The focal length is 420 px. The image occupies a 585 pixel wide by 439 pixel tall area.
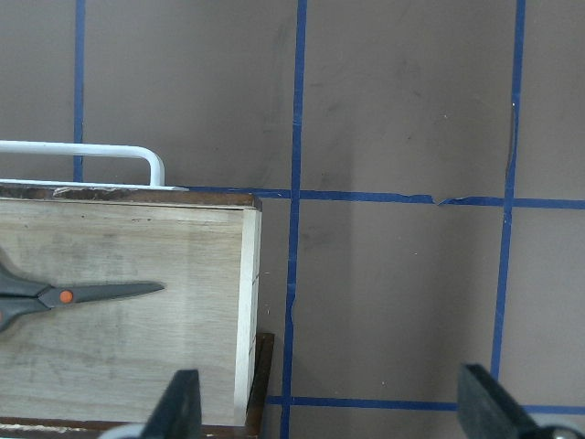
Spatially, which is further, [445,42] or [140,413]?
[445,42]

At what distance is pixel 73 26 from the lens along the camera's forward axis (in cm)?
46.1

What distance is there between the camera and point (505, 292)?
1.570ft

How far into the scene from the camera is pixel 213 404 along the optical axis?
1.128 feet

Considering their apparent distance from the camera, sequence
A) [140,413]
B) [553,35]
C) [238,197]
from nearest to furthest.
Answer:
[238,197], [140,413], [553,35]

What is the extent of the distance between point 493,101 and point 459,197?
0.110 meters

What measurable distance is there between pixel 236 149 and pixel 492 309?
0.341 m

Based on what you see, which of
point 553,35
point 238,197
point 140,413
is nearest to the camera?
point 238,197

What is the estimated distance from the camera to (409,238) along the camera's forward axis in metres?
0.475

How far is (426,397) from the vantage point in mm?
487

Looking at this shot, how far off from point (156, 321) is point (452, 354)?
331mm

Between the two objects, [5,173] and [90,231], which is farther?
[5,173]

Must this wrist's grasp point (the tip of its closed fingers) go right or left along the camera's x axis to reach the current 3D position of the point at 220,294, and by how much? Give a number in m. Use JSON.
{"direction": "left", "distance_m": 0.074}

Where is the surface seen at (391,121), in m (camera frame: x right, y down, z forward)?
(0.103, -0.105, 0.466)

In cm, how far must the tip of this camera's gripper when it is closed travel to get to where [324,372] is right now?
34.7

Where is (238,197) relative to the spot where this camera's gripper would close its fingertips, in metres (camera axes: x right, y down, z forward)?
(-0.052, -0.074, 0.134)

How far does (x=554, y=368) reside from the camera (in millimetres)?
484

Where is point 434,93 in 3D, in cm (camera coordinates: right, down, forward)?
(15.0, -13.5, 46.4)

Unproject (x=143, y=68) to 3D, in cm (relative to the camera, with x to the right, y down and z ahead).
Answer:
(-16.9, -16.3, 46.3)

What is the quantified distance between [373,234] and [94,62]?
14.25 inches

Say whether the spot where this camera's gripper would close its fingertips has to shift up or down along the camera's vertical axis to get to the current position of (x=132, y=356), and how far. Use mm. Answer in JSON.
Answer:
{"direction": "down", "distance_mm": 54}

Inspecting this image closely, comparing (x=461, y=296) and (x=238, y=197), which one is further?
(x=461, y=296)

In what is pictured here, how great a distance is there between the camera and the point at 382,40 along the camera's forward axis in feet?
1.510

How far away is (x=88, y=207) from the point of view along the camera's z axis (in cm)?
34.8

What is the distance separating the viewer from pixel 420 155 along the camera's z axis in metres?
0.468

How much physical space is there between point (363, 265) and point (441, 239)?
3.62 inches

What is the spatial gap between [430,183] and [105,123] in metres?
0.367
